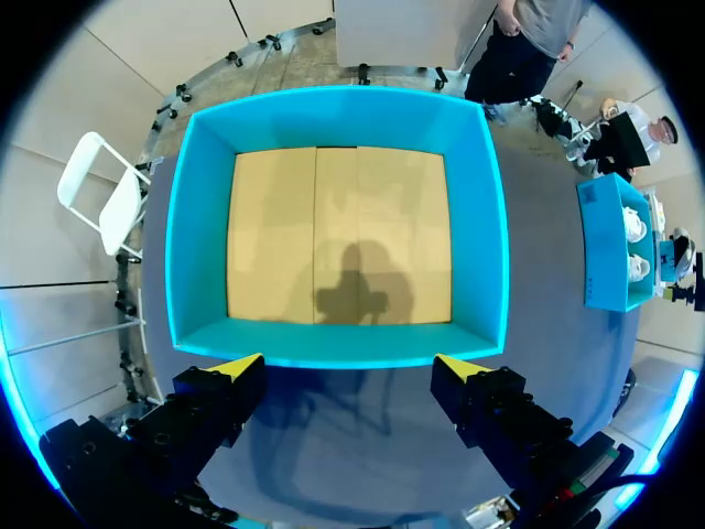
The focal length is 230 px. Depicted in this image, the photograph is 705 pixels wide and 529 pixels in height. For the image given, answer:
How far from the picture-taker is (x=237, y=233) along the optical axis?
337 millimetres

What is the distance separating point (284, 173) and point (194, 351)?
28.4cm

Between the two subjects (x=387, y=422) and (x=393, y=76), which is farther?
(x=393, y=76)

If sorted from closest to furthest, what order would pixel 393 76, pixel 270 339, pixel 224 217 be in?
pixel 270 339
pixel 224 217
pixel 393 76

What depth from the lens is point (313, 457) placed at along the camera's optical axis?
1.132 ft

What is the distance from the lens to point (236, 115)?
0.748 ft

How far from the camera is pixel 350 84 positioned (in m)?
1.154

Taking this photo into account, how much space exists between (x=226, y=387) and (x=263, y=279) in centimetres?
28.9

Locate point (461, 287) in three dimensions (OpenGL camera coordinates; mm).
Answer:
(160, -25, -310)

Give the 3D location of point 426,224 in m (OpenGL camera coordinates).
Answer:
(0.116, 0.070, -0.338)

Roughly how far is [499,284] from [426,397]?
24.5 centimetres

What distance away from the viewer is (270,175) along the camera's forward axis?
33.7 cm

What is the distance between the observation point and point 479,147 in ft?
0.726

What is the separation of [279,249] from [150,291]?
311 millimetres

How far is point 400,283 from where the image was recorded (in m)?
0.338

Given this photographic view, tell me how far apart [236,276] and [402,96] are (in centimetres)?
34.4

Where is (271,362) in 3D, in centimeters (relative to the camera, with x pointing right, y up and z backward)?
(-7.6, -8.9, -20.3)

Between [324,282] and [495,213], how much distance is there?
0.245 m

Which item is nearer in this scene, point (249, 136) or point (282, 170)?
point (249, 136)

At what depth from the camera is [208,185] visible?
0.272 m

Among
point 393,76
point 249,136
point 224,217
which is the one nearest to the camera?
point 249,136

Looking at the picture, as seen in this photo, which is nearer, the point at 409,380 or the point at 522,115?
the point at 409,380

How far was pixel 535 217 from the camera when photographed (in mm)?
345
